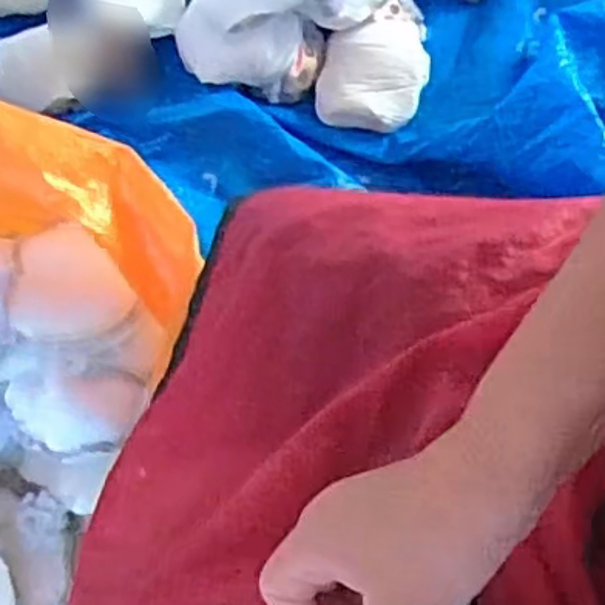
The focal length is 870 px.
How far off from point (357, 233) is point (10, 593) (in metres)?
0.347

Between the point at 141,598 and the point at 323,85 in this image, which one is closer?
the point at 141,598

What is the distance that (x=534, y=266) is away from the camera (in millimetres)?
481

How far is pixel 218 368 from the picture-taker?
1.657ft

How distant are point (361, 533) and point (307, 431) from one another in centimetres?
13.4

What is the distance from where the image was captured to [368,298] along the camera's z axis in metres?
0.496

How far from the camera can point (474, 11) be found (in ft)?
3.419

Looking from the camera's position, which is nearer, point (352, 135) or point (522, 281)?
point (522, 281)

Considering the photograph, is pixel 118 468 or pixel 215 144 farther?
pixel 215 144

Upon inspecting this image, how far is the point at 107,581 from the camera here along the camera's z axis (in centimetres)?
45.5

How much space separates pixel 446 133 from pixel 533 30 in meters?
0.205

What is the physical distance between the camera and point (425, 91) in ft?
3.239

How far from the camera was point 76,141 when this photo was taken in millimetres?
619

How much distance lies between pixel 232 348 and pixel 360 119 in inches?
21.14

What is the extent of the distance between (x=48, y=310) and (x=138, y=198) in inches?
5.04

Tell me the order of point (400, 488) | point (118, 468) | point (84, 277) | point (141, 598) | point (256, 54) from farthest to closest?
point (256, 54), point (84, 277), point (118, 468), point (141, 598), point (400, 488)

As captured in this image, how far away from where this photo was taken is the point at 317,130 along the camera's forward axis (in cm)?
99.1

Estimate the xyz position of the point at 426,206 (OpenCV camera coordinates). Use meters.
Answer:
(0.076, -0.059, 0.527)

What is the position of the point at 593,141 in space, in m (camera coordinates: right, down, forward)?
(0.291, -0.161, 0.857)

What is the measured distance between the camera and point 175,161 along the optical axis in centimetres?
97.9

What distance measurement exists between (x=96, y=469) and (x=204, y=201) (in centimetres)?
36.3

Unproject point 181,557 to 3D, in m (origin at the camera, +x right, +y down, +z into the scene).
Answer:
(-0.061, 0.129, 0.439)

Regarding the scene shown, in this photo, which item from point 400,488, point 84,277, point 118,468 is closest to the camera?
point 400,488
